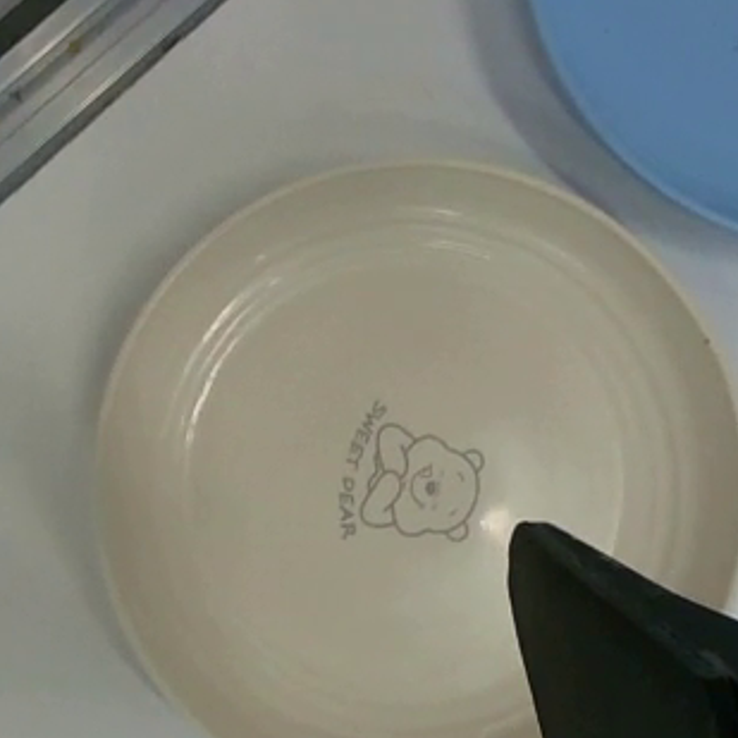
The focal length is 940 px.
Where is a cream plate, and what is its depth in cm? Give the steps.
Location: (423, 330)
Edges: (188, 708), (632, 241)
Apparent size = √((632 - 188)² + (708 - 241)²) = 644 px
Physical size ≈ 19.8 cm
Depth = focal length · physical size / apparent size = 940 · 19.8 / 644 = 28.9 cm
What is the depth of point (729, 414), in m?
0.30
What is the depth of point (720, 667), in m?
0.09
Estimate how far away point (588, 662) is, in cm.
11.2
